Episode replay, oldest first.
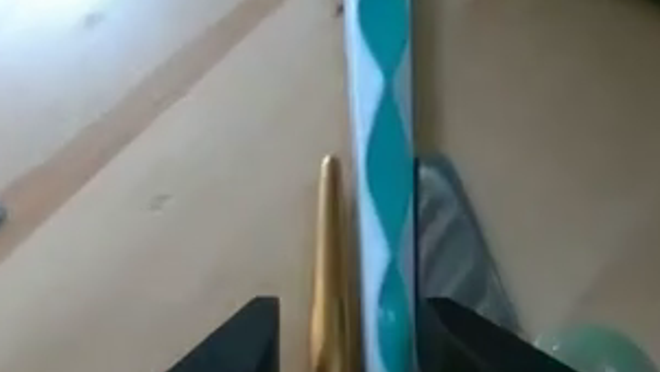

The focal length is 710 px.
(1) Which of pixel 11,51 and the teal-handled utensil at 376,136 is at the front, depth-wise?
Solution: the teal-handled utensil at 376,136
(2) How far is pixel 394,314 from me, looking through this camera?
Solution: 4.6 inches
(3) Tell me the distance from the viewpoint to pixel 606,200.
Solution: 5.2 inches
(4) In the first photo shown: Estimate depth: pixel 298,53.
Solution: 6.0 inches
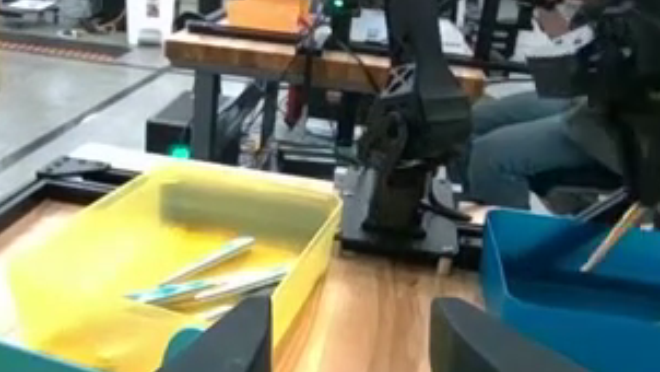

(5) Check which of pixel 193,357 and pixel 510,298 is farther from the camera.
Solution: pixel 510,298
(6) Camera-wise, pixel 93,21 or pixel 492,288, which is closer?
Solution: pixel 492,288
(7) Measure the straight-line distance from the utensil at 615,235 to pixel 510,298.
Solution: 5.4 inches
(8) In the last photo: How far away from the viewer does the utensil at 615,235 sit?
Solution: 23.1 inches
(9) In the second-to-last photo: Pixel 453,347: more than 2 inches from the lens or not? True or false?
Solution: true
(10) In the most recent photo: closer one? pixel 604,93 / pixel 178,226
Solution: pixel 604,93
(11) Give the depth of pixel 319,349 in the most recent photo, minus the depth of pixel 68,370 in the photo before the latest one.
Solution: 16.4 inches
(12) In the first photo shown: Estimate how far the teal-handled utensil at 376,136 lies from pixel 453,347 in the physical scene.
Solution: 2.0 inches
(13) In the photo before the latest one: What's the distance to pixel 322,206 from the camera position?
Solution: 5.2 inches
